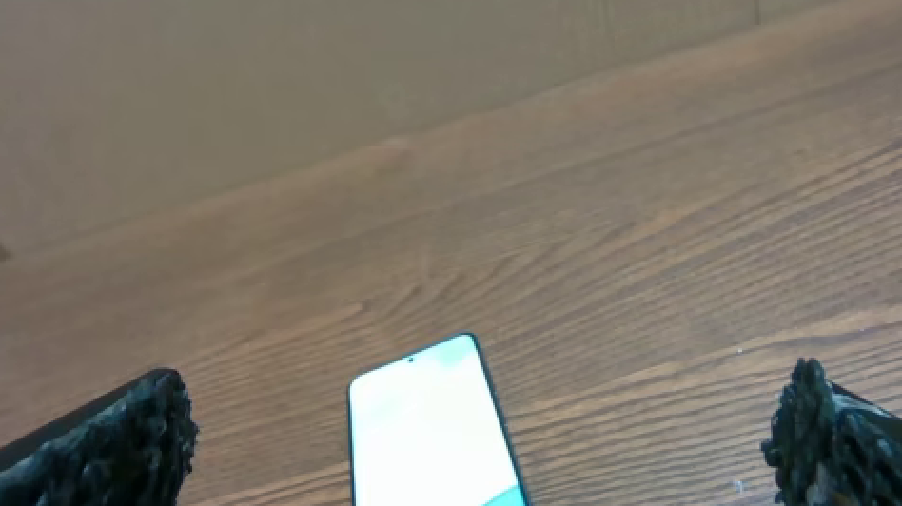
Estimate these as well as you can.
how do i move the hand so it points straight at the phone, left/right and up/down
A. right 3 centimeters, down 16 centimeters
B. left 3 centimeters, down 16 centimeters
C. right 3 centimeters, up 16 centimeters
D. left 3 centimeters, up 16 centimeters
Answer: B.
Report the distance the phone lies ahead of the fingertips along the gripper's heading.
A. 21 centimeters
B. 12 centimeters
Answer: B.
